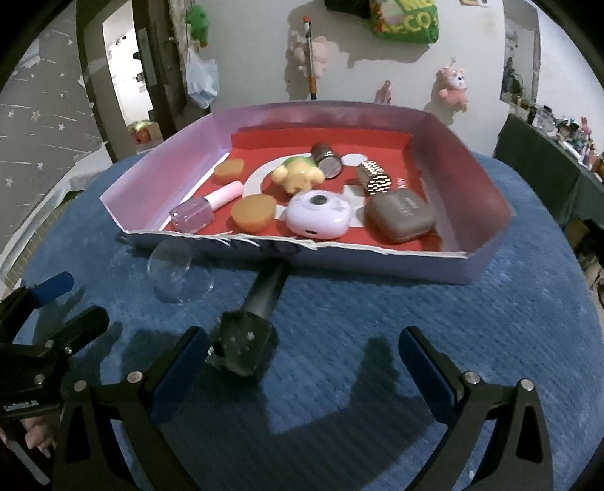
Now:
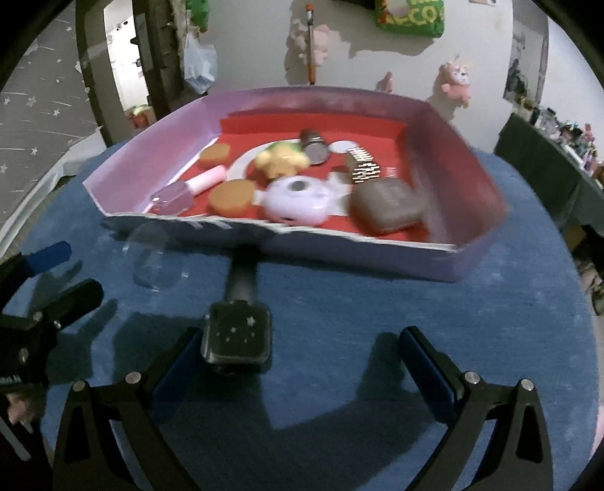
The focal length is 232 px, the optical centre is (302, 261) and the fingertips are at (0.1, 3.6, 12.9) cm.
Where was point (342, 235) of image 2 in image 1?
[366, 248]
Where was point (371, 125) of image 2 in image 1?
[378, 137]
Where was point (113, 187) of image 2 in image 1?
[129, 203]
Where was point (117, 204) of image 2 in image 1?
[134, 221]
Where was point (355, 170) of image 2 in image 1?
[370, 183]
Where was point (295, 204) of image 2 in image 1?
[318, 218]
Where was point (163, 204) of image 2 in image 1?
[182, 220]
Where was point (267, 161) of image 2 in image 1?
[284, 176]
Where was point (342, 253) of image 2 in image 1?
[363, 263]
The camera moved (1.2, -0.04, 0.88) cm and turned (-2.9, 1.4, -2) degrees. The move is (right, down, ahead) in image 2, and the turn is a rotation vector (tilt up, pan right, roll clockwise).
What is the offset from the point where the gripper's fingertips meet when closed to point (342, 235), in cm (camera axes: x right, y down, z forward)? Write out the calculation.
Match in image 1: (366, 248)
Lens distortion: small
With the camera's turn undone = (366, 248) rotated by (2.9, -1.4, 2) degrees = (361, 238)
Parallax in x = 361 - 342 = 19 px
Pixels from centre = 361 - 302 = 59 px
Depth = (focal length · move right - pixels from centre · move ahead) / parallax = (232 · 1.2 - 59 · 0.88) / 19 = (278.4 - 51.92) / 19 = 226.48 / 19 = 11.9 cm
Right of the camera = (x - centre x) · depth / focal length = (342 - 302) · 11.9 / 232 = 2.1 cm
Down from the camera = (y - centre y) · depth / focal length = (235 - 261) · 11.9 / 232 = -1.3 cm
From the fingertips = (right, down, depth) - fingertips = (2.1, -1.3, 11.9) - (0.1, 3.6, 12.9) = (2.0, -4.9, -1.0) cm
Between the fingers? no
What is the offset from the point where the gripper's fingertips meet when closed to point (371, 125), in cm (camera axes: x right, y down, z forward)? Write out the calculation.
Match in image 1: (378, 137)
Lens distortion: too large to triangulate
Estimated depth ≈ 24.6 cm
Right of the camera ≈ 8.6 cm
Down from the camera ≈ -17.2 cm
From the fingertips = (right, down, depth) - fingertips = (8.6, -17.2, 24.6) - (0.1, 3.6, 12.9) = (8.5, -20.8, 11.7) cm
Between the fingers? no
